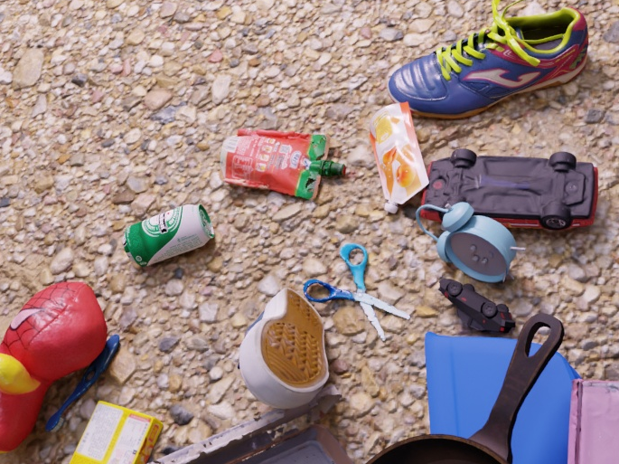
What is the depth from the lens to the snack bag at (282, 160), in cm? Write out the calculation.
Edges: (220, 157), (345, 170)
Physical size parallel to the image plane: about 15.2 cm
Size in pixels = sqrt((345 - 220)^2 + (170 - 157)^2) = 126 px
Focal length: about 830 px
Depth = focal length * physical size / size in pixels = 830 * 15.2 / 126 = 100.1 cm
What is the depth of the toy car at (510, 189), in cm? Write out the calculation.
Edges: (425, 188), (598, 194)
Physical size parallel to the image plane: about 18.9 cm
Size in pixels = sqrt((598 - 425)^2 + (194 - 188)^2) = 173 px
Depth = focal length * physical size / size in pixels = 830 * 18.9 / 173 = 90.7 cm
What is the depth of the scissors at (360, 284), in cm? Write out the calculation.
Edges: (340, 248), (409, 318)
Physical size parallel to the image plane: about 11.1 cm
Size in pixels = sqrt((409 - 340)^2 + (318 - 248)^2) = 98 px
Depth = focal length * physical size / size in pixels = 830 * 11.1 / 98 = 94.0 cm
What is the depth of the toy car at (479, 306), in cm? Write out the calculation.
Edges: (438, 281), (514, 325)
Physical size parallel to the image plane: about 9.3 cm
Size in pixels = sqrt((514 - 438)^2 + (325 - 281)^2) = 88 px
Depth = focal length * physical size / size in pixels = 830 * 9.3 / 88 = 87.7 cm
